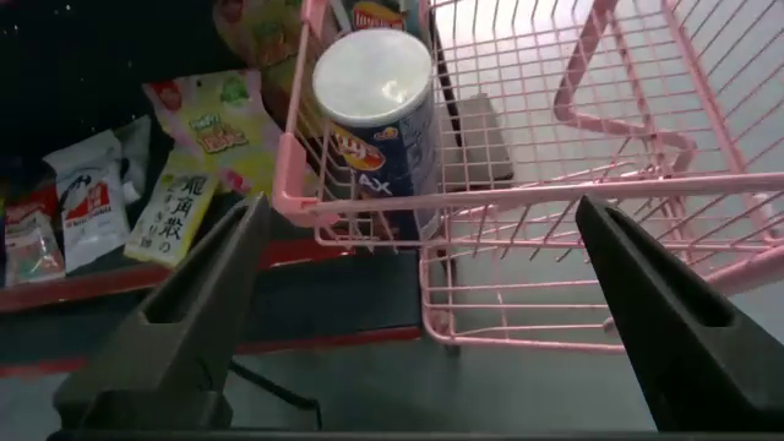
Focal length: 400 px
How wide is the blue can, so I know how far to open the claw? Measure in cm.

6.2

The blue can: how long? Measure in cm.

11.1

